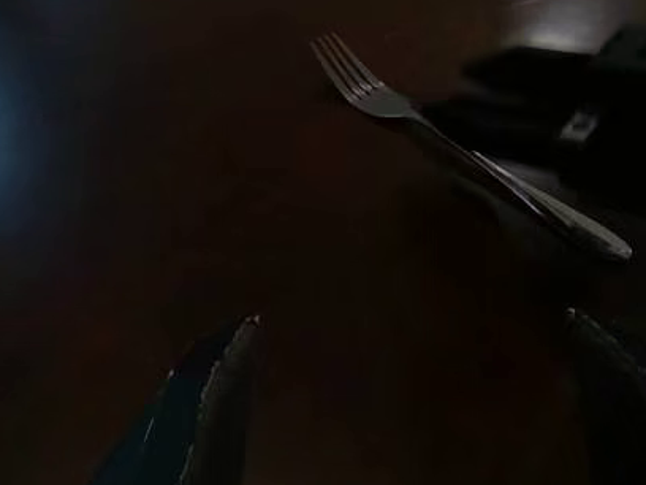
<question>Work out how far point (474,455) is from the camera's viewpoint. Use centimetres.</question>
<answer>19.2 cm</answer>
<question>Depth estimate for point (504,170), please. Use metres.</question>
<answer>0.270 m</answer>
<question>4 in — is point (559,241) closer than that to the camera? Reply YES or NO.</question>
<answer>NO</answer>
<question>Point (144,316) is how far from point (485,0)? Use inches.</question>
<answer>11.1 in</answer>
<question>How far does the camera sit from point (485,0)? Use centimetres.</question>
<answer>38.2 cm</answer>
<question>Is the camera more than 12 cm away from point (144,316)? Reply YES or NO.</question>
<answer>YES</answer>
